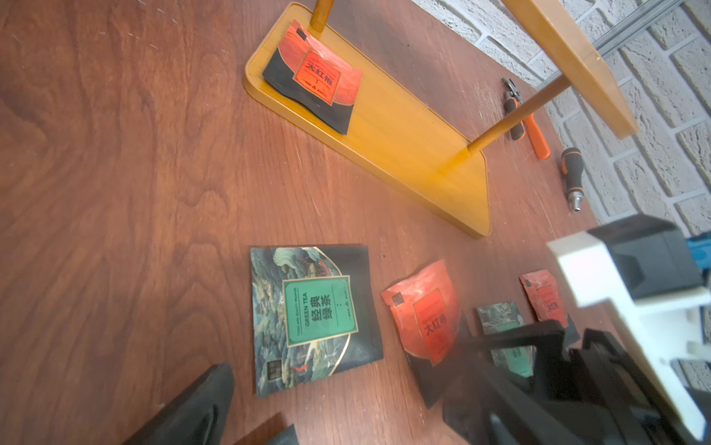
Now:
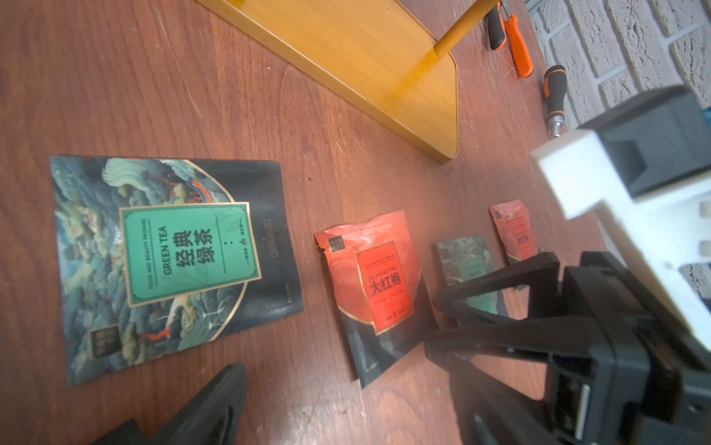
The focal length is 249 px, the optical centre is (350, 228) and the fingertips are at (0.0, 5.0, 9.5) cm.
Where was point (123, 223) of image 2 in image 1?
[284, 290]
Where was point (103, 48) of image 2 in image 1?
[271, 177]
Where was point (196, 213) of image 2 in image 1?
[321, 284]
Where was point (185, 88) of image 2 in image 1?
[311, 197]
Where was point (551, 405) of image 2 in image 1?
out of view
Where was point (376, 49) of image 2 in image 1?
[426, 155]
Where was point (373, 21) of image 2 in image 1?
[423, 135]
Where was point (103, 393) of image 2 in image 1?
[271, 405]
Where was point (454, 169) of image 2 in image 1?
[487, 243]
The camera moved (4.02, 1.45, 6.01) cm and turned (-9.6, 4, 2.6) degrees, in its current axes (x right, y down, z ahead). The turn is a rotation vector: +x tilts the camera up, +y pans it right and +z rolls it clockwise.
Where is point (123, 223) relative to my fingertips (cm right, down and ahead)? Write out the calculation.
Same point in image 1: (284, 290)
Lens distortion: small
Without the rotation = (284, 290) rotated by (9.6, -4, -2.6) degrees = (269, 251)
Shift in x = 269 - 123 = 146 px
Pixels from centre = 269 - 350 = -81 px
Depth = (focal length · move right - pixels from centre · move ahead) / shift = (249 · 4.02 - (-81) · 6.01) / 146 = (1000.98 - (-486.81)) / 146 = 1487.79 / 146 = 10.2 cm
Right of the camera = (x - centre x) · depth / focal length = (123 - 350) · 10.2 / 249 = -9.3 cm
Down from the camera = (y - centre y) · depth / focal length = (223 - 228) · 10.2 / 249 = -0.2 cm
From the fingertips = (right, down, depth) - fingertips = (-9.3, -0.2, 10.2) - (0.0, 5.0, 9.5) = (-9.3, -5.2, 0.7) cm
Between the fingers? no
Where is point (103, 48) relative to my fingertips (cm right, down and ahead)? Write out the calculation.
Same point in image 1: (271, 177)
Lens distortion: small
Without the rotation = (271, 177) rotated by (9.6, -4, -2.6) degrees = (243, 134)
Shift in x = 243 - 103 = 140 px
Pixels from centre = 243 - 350 = -107 px
Depth = (focal length · move right - pixels from centre · move ahead) / shift = (249 · 4.02 - (-107) · 6.01) / 140 = (1000.98 - (-643.07)) / 140 = 1644.05 / 140 = 11.7 cm
Right of the camera ≈ -11.6 cm
Down from the camera ≈ -8.0 cm
From the fingertips = (right, down, depth) - fingertips = (-11.6, -8.0, 11.7) - (0.0, 5.0, 9.5) = (-11.6, -13.0, 2.2) cm
Between the fingers? no
